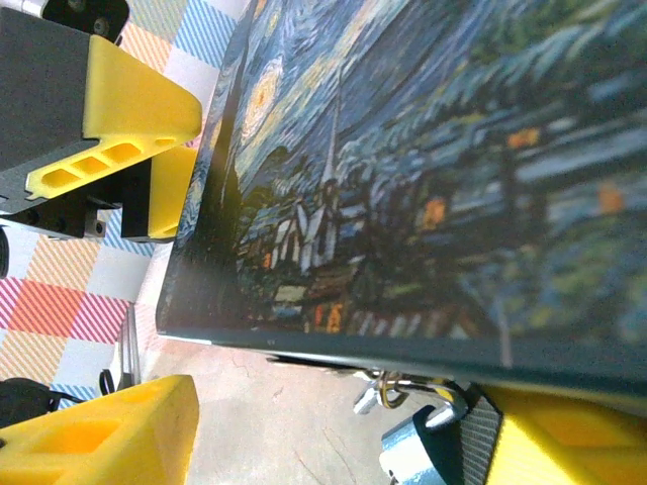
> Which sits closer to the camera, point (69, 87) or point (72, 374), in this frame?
Looking at point (69, 87) and point (72, 374), the camera sits closer to point (69, 87).
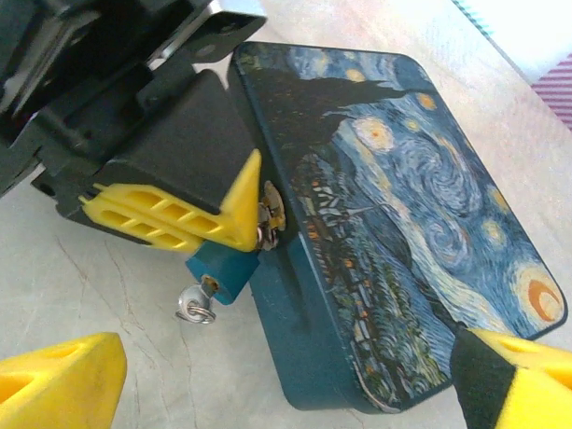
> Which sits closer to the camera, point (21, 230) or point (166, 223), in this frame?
Looking at point (21, 230) and point (166, 223), the camera sits closer to point (166, 223).
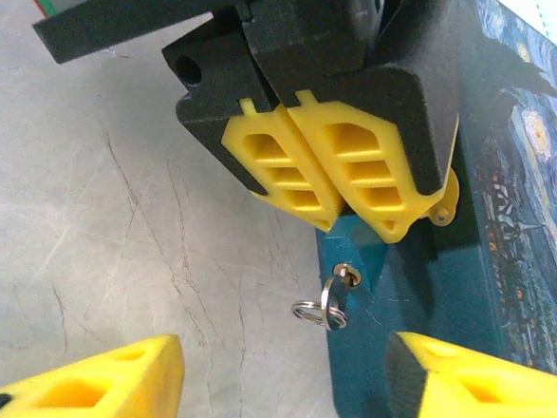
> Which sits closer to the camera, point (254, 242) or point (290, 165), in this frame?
Looking at point (254, 242) and point (290, 165), the camera sits closer to point (290, 165).
